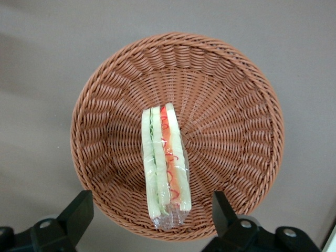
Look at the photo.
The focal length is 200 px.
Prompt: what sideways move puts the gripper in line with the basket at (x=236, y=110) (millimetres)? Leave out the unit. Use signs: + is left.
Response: -116

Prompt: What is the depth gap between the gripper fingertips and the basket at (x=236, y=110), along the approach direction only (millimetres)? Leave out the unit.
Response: 161

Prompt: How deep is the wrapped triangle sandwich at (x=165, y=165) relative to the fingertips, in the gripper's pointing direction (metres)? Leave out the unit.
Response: 0.078

